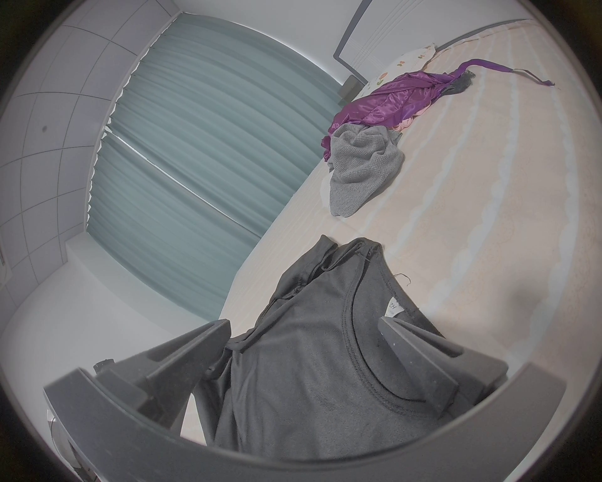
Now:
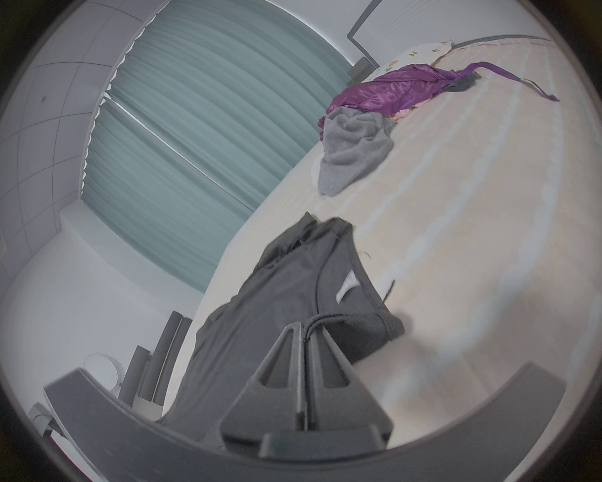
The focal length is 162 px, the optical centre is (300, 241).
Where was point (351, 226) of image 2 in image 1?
[380, 246]
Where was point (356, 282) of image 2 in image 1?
[399, 309]
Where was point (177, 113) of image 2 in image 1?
[179, 145]
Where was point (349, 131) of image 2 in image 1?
[358, 147]
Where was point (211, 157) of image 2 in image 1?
[215, 186]
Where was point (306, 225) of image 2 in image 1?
[326, 250]
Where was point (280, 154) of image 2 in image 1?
[282, 179]
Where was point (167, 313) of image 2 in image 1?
hidden
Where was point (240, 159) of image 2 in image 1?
[244, 187]
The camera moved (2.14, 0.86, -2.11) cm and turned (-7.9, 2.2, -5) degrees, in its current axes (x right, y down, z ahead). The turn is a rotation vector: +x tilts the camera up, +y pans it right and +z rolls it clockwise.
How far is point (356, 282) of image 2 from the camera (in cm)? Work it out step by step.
In image 1: (399, 309)
Lens distortion: too large to triangulate
Estimated depth ≈ 15.6 cm
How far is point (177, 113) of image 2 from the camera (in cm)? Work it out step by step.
In image 1: (179, 145)
Lens distortion: too large to triangulate
Estimated depth ≈ 103.5 cm
